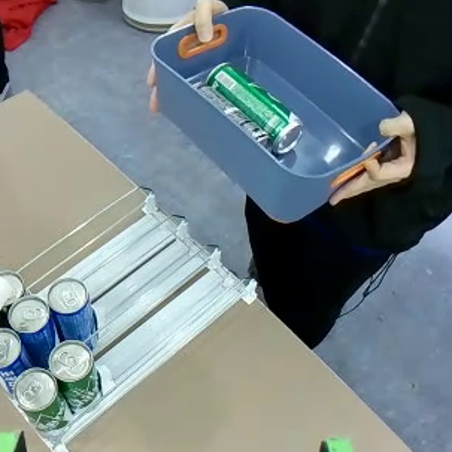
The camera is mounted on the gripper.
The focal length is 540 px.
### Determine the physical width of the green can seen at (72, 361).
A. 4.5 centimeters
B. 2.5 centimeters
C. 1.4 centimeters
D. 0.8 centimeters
A

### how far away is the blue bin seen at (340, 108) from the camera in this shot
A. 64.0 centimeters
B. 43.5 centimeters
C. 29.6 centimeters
A

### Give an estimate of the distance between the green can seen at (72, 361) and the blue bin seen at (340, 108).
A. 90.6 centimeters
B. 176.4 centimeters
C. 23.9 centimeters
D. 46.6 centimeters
D

